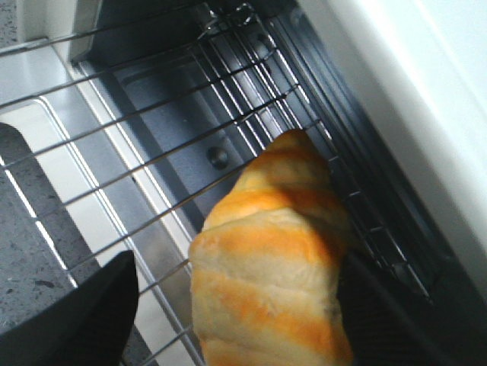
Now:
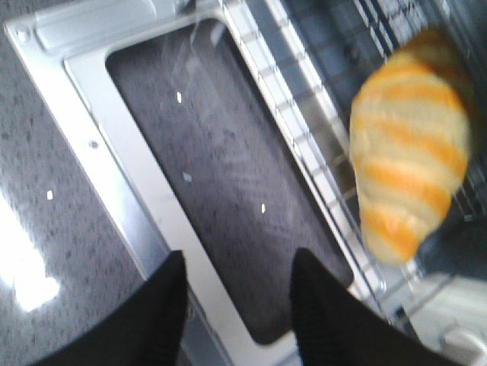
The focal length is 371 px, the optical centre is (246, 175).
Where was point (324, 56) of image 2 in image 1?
[177, 170]
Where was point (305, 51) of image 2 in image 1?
[146, 164]
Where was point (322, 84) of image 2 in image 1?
[172, 209]
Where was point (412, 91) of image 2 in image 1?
[258, 241]
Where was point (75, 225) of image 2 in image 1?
out of view
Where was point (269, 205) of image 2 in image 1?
out of view
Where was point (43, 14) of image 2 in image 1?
out of view
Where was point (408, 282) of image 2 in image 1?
out of view
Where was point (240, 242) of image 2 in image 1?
out of view
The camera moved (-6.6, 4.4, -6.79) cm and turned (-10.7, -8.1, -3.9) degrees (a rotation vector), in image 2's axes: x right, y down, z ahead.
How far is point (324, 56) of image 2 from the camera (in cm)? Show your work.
In image 1: (177, 170)
Lens distortion: small
Corrected for the turn = (177, 170) rotated by (10.7, 8.1, 3.9) degrees = (232, 97)
Shift in x = 232 - 324 = -92 px
Pixels from centre = 232 - 246 = -14 px
Depth = (focal length * move right - pixels from centre * move ahead) / shift = (371 * (-6.6) - (-14) * (-6.79)) / (-92) = (-2448.6 - 95.06) / (-92) = -2543.66 / (-92) = 27.6 cm
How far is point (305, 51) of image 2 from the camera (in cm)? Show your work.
In image 1: (146, 164)
Lens distortion: small
Corrected for the turn = (146, 164) rotated by (10.7, 8.1, 3.9) degrees = (202, 90)
Shift in x = 202 - 305 = -103 px
Pixels from centre = 202 - 246 = -44 px
Depth = (focal length * move right - pixels from centre * move ahead) / shift = (371 * (-6.6) - (-44) * (-6.79)) / (-103) = (-2448.6 - 298.76) / (-103) = -2747.36 / (-103) = 26.7 cm
